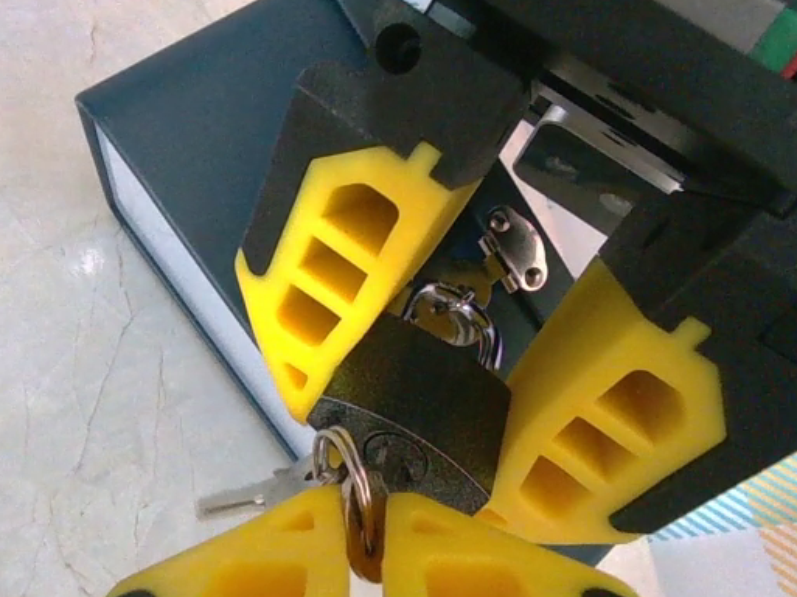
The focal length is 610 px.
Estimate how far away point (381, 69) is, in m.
0.08
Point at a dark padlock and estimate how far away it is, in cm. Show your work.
Pixel: (418, 389)
Edges: (334, 375), (499, 452)
Size in the image = √((499 − 334)² + (452 − 375)²) = 182 px
True size ≈ 3.0 cm
Depth = focal length × true size / size in the image = 610 × 3.0 / 182 = 10.1 cm
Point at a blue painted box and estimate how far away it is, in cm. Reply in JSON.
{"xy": [201, 108], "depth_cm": 13.6}
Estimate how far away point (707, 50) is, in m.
0.06
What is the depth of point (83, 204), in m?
0.23
